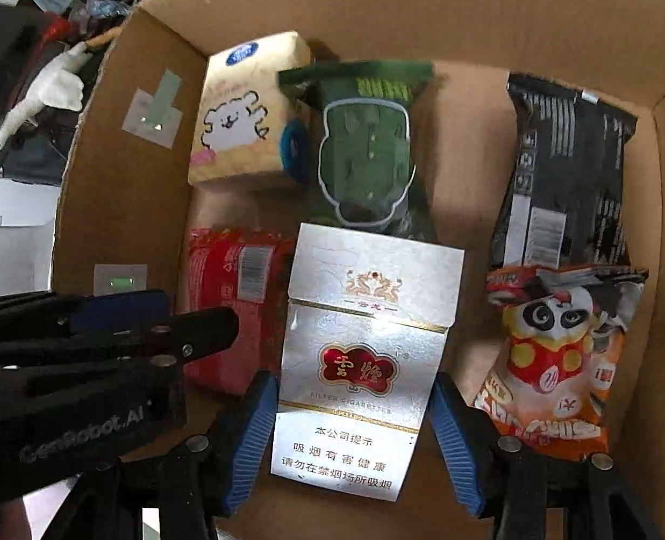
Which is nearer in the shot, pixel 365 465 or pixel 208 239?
pixel 365 465

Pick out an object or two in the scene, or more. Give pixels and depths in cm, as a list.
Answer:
- silver cigarette carton (362, 359): 11.2 cm
- orange panda snack bag (558, 354): 11.4 cm

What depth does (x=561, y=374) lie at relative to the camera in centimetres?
11.3

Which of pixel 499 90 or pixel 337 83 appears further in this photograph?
pixel 499 90

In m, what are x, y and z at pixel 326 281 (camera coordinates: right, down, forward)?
(-0.002, 0.004, 0.114)

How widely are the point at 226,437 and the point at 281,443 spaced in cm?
5.3

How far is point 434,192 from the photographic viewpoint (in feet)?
0.584

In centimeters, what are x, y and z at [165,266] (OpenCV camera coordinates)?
(-12.5, -0.4, 22.6)

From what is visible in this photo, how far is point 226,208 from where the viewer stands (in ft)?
0.739

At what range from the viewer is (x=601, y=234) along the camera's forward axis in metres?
0.127

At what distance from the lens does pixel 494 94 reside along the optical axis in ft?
0.537

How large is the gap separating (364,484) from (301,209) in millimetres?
159

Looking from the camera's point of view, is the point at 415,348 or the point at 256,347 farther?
the point at 256,347

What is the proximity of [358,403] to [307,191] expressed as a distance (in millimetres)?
99

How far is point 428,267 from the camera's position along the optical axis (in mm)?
106

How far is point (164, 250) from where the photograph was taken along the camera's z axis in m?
0.224

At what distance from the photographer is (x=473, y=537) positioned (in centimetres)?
9.1

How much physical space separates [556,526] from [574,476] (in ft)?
0.254
